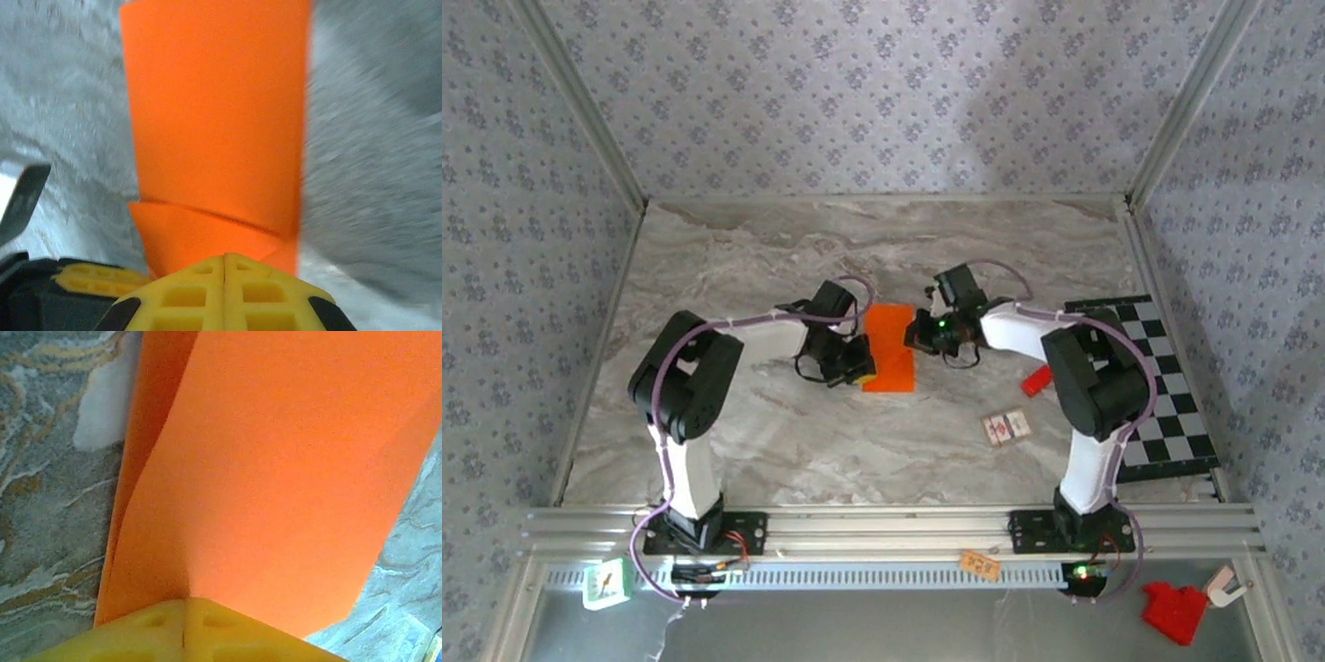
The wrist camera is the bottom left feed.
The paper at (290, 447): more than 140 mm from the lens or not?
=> no
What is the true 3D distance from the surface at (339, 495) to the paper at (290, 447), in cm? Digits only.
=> 2.8
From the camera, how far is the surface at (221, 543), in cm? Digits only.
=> 8.9
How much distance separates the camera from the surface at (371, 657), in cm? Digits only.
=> 20.8
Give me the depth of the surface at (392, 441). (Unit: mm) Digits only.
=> 111
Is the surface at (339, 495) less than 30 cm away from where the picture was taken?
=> yes
